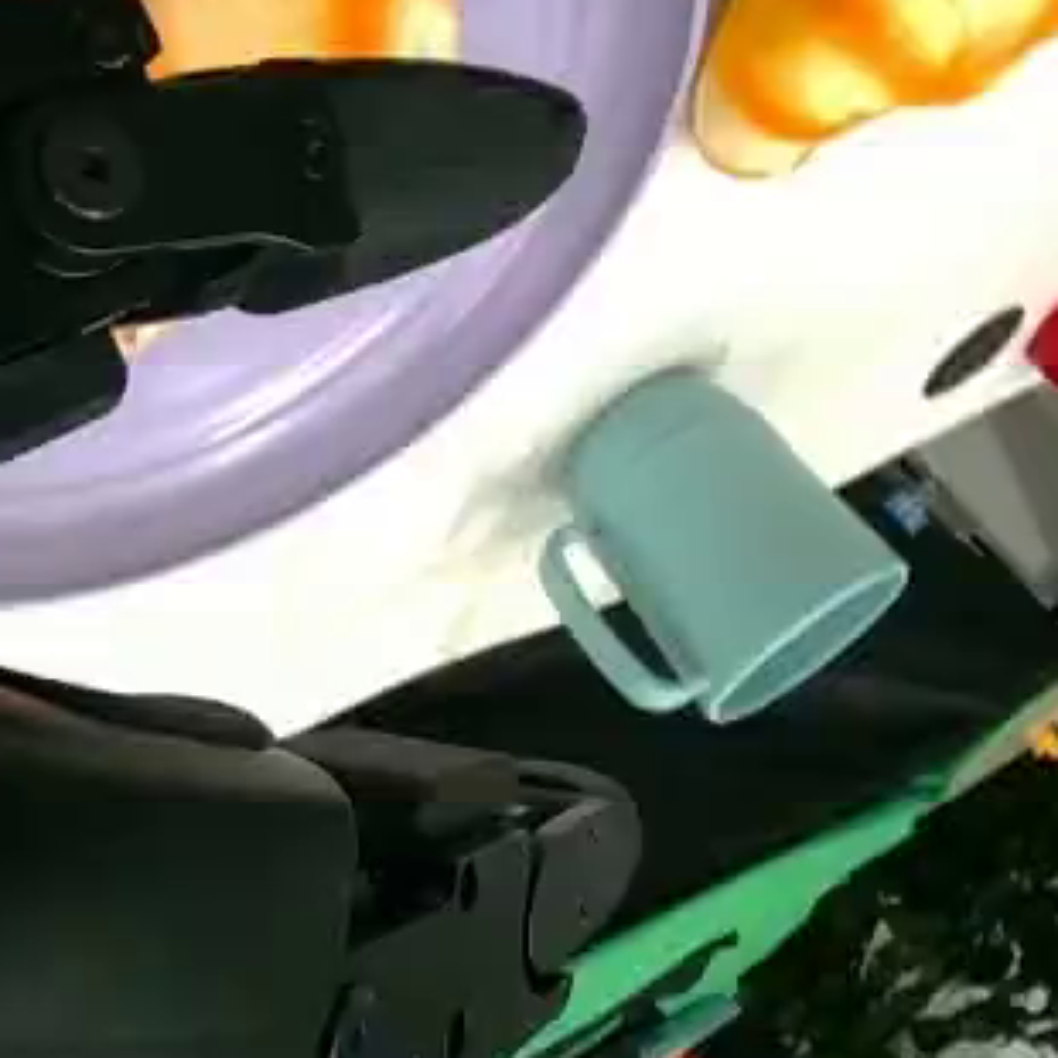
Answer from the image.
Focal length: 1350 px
Between the mug and the image centre, which has the smaller pixel x-coordinate, the centre or the object? Return JSON.
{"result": "the centre"}
If I push the mug from its right side, will it move toward the centre or away from the centre of the photo? Return JSON.
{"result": "toward the centre"}
